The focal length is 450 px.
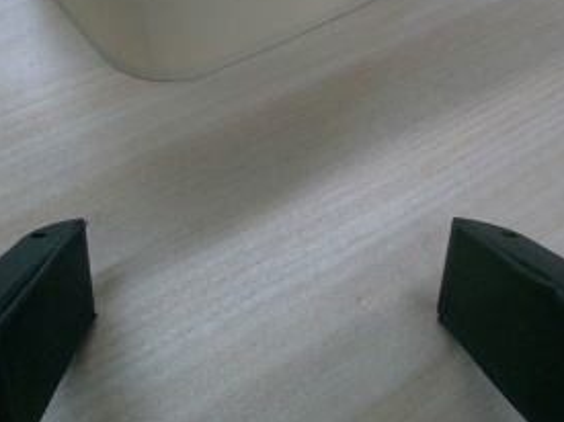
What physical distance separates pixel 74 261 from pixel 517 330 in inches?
3.01

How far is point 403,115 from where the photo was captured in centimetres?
13.8

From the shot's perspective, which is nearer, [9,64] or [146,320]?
[146,320]

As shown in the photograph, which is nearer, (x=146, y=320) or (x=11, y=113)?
(x=146, y=320)

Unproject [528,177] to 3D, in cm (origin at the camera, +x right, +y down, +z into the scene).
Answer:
(6.8, -0.9, 13.2)

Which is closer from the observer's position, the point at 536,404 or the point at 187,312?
the point at 536,404

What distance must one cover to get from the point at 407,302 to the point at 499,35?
0.343 feet

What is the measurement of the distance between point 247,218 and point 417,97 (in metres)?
0.07

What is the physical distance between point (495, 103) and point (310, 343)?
0.10 metres

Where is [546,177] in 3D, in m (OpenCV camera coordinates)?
(0.073, -0.009, 0.132)

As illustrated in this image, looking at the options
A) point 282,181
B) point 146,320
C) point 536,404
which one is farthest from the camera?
point 282,181

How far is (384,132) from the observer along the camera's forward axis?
0.13 metres

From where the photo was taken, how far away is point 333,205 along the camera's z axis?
0.395 feet

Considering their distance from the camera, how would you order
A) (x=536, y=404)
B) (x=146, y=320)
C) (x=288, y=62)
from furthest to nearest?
(x=288, y=62) > (x=146, y=320) > (x=536, y=404)

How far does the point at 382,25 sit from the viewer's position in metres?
0.16

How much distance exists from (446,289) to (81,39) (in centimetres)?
13.1

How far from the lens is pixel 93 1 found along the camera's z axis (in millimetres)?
115

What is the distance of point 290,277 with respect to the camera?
10.9cm

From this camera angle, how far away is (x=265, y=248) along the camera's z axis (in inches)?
4.42

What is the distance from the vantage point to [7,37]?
0.14m

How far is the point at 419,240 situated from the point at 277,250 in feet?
0.12

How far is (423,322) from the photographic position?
0.11m

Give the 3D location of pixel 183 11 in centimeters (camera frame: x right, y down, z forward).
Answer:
(-2.6, -5.2, 11.4)
